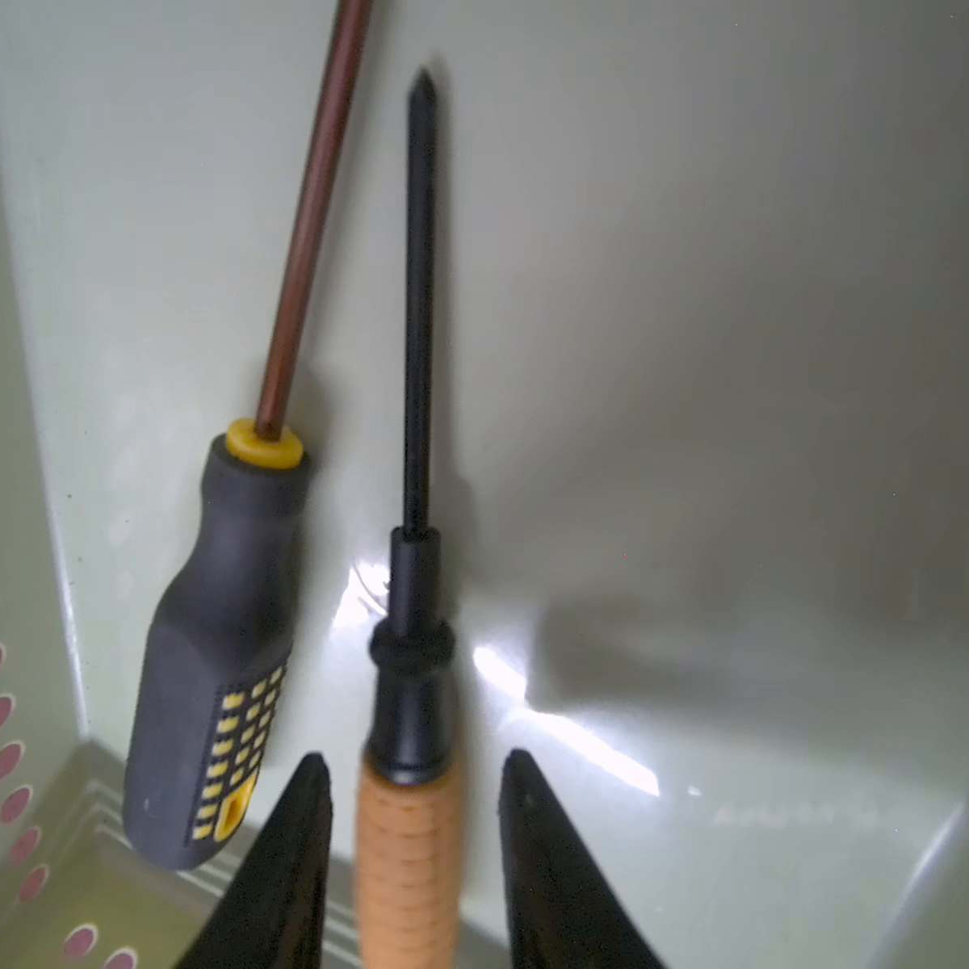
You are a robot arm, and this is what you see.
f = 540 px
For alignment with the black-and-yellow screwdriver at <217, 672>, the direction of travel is left.
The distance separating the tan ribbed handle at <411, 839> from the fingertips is 1.6 cm.
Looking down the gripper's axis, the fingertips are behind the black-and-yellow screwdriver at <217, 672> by 1.5 cm.
